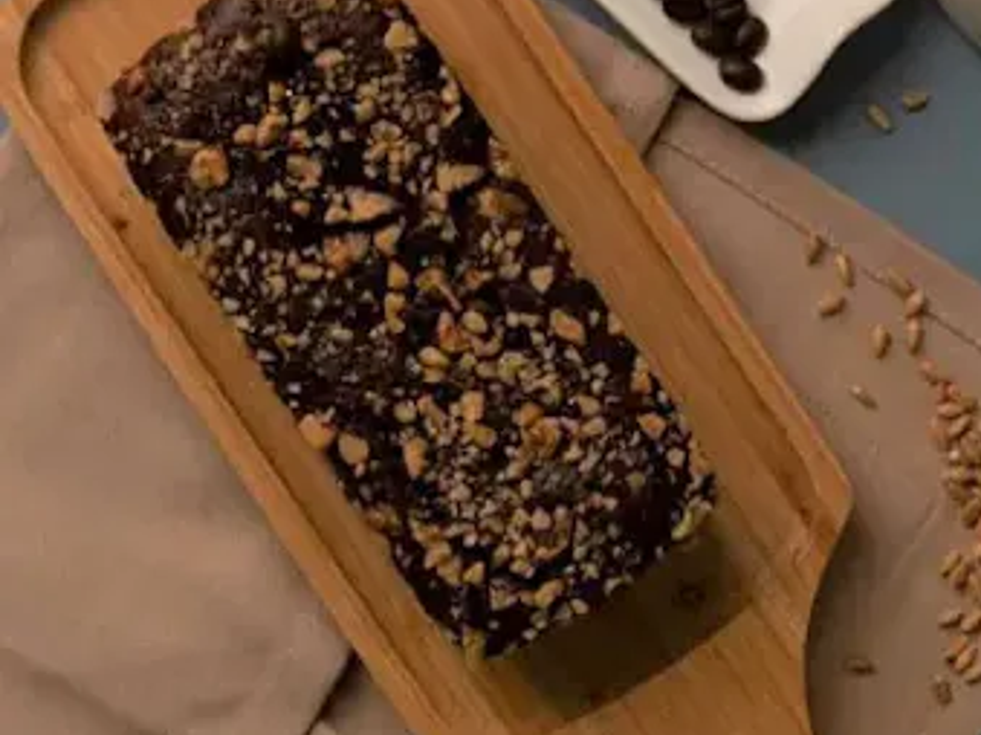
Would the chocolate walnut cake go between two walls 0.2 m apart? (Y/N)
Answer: Y
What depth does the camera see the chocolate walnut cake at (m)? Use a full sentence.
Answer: From the viewpoint of this photo, the chocolate walnut cake is 0.814 m away.
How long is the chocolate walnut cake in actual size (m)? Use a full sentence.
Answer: The longest side of the chocolate walnut cake is approximately 0.165 m.
